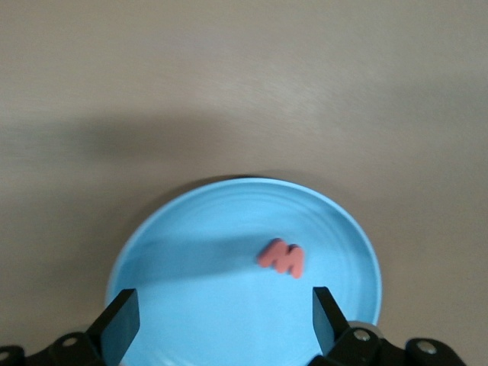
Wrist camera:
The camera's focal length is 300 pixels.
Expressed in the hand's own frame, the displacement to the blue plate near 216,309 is 1 centimetre to the left, 5 centimetres down and 6 centimetres forward.
